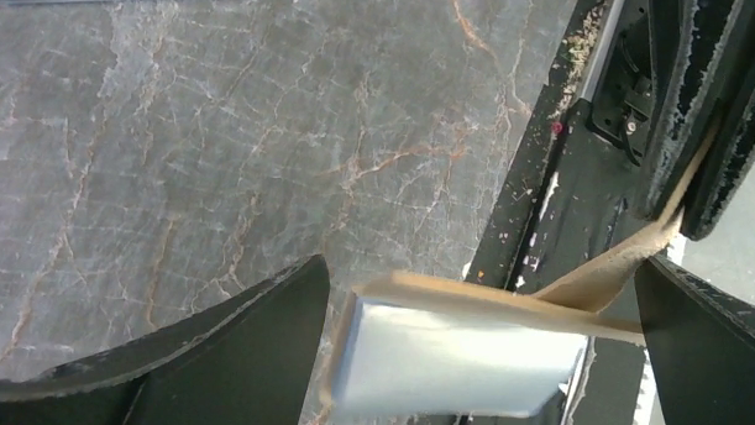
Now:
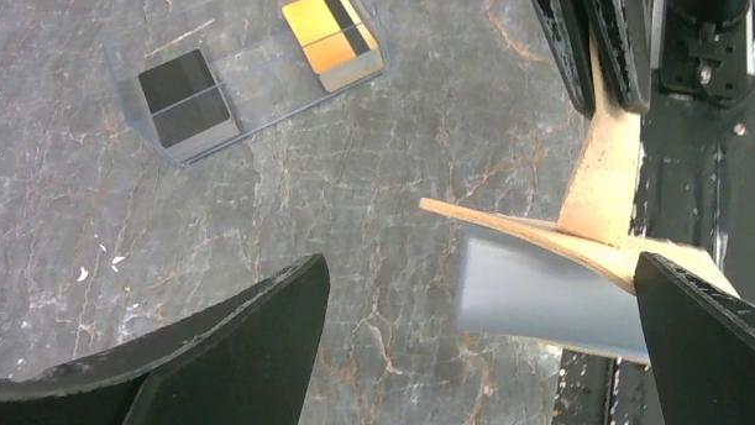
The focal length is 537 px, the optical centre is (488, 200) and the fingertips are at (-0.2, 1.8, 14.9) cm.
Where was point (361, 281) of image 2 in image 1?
[223, 232]
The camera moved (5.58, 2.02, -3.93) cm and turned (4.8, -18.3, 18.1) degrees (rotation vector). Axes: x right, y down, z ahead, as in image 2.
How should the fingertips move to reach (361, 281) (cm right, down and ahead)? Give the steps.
Same point in image 1: (223, 232)
Lens distortion: small
Corrected for the turn = (223, 232) rotated by (-4.8, 18.3, -18.1) degrees = (436, 321)
Parallax in x = 436 - 361 = 75 px
Pixels from centre = 436 - 488 = -52 px
Depth = (focal length × move right - pixels from centre × move ahead) / parallax = (537 × 5.58 - (-52) × (-3.93)) / 75 = (2996.46 - 204.36) / 75 = 2792.1 / 75 = 37.2 cm
Right of the camera = (x - centre x) × depth / focal length = (361 - 488) × 37.2 / 537 = -8.8 cm
Down from the camera = (y - centre y) × depth / focal length = (281 - 200) × 37.2 / 537 = 5.6 cm
From the fingertips = (right, down, depth) - fingertips = (-8.8, 5.6, 37.2) - (-0.2, 1.8, 14.9) = (-8.6, 3.8, 22.3) cm
Would the fingertips close on that exact spot? no
